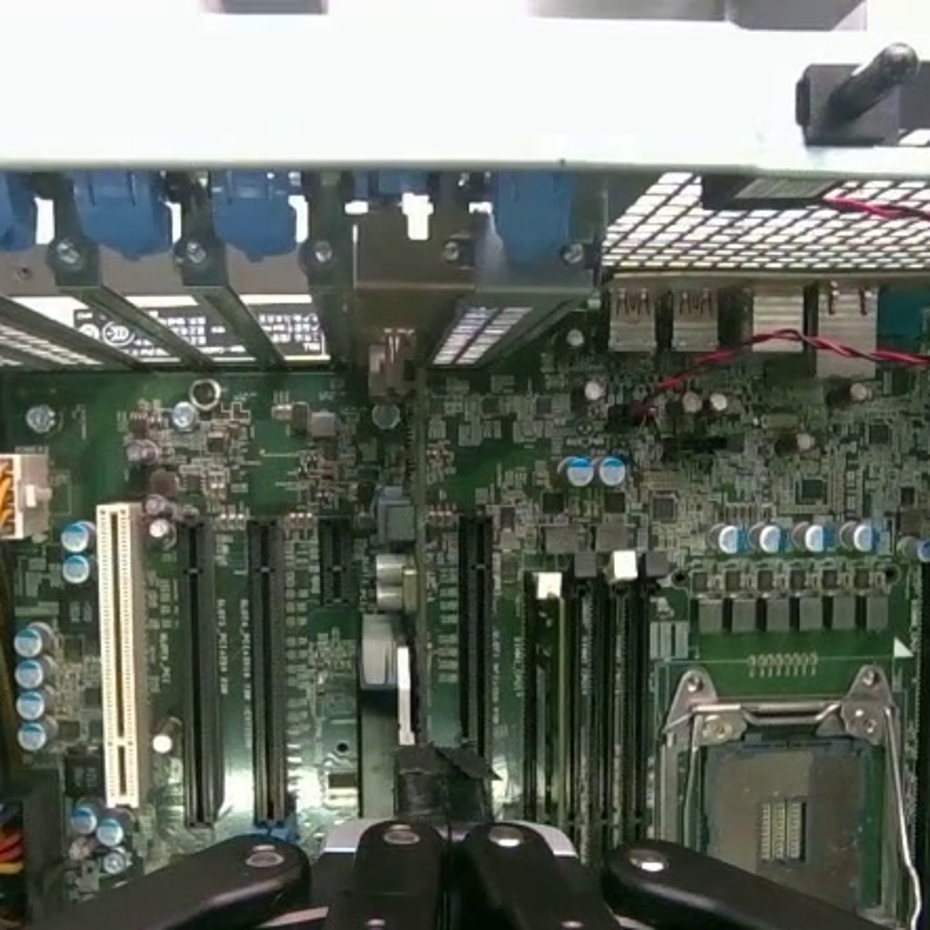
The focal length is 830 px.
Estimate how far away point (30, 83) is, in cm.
9.0
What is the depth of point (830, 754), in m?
0.253
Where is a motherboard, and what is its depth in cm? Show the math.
Location: (609, 588)
Opposite edges: (14, 582), (927, 617)
Span in the image = √((927 − 14)² + (617 − 582)²) = 914 px
Actual span ≈ 27.6 cm
Distance = focal length × actual span / span in the image = 830 × 27.6 / 914 = 25.1 cm
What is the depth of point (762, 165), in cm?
9.5
